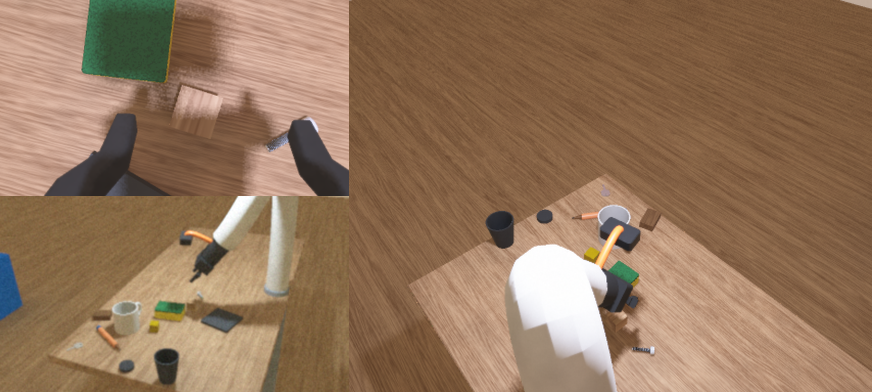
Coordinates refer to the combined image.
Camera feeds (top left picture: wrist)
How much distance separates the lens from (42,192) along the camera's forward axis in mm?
254

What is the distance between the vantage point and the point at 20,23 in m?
0.249

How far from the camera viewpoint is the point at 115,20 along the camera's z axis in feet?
0.699

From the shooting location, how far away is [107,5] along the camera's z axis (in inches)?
8.38

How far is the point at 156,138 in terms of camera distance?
0.250m

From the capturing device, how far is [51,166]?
0.829ft

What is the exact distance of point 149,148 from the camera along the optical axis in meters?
0.251

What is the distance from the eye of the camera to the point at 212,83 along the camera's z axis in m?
0.248

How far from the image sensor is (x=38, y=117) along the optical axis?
0.826 ft
